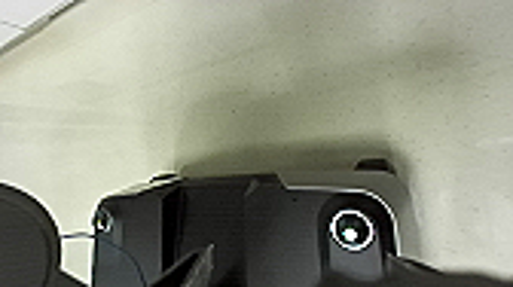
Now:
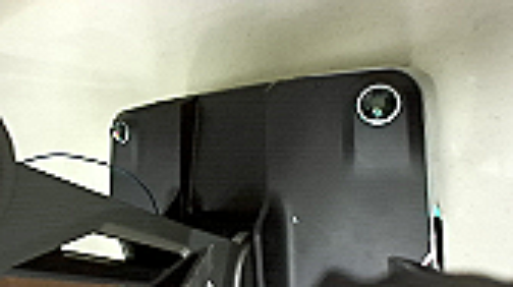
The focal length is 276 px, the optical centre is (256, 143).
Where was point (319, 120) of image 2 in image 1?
[295, 237]
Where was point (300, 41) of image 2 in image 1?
[283, 121]
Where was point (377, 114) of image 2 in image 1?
[351, 240]
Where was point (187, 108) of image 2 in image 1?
[169, 201]
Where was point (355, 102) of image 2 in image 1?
[330, 223]
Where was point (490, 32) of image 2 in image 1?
[462, 126]
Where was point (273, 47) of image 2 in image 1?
[257, 124]
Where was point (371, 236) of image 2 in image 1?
out of view
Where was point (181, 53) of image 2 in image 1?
[169, 123]
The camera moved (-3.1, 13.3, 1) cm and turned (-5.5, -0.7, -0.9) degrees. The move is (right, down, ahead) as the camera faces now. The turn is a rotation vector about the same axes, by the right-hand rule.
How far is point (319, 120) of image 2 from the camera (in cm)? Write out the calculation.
Same point in image 1: (295, 237)
Lens distortion: small
With the camera's turn undone = (295, 237) rotated by (5.5, 0.7, 0.9) degrees = (296, 209)
Disparity in y = 209 - 120 = 89 px
Pixels from centre = 209 - 143 = 66 px
Depth = (focal length * move down - pixels from centre * move ahead) / disparity = (276 * 13.3 - 66 * 1) / 89 = (3670.8 - 66) / 89 = 3604.8 / 89 = 40.5 cm
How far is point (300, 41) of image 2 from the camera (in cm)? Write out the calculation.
Same point in image 1: (283, 121)
Lens distortion: small
With the camera's turn undone = (283, 121) rotated by (5.5, 0.7, 0.9) degrees = (287, 94)
Disparity in y = 94 - 41 = 53 px
Pixels from centre = 94 - 143 = -49 px
Depth = (focal length * move down - pixels from centre * move ahead) / disparity = (276 * 13.3 - (-49) * 1) / 53 = (3670.8 - (-49)) / 53 = 3719.8 / 53 = 70.2 cm
